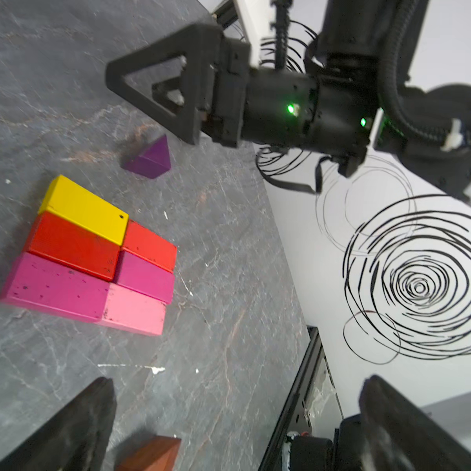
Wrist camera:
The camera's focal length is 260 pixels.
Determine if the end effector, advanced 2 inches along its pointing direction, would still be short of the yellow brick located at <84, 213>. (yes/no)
yes
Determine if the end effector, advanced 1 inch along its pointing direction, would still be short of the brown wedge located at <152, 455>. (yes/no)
yes
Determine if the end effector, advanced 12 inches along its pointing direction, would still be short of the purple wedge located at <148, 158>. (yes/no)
no
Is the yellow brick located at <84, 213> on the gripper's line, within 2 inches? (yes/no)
no
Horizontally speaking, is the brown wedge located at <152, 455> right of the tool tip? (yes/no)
no
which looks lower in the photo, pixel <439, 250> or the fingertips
the fingertips
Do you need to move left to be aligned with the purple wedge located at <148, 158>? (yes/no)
yes
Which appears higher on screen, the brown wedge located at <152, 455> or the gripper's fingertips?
the gripper's fingertips
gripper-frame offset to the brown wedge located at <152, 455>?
2.5 inches to the left; 5.5 inches down; 1.8 inches forward
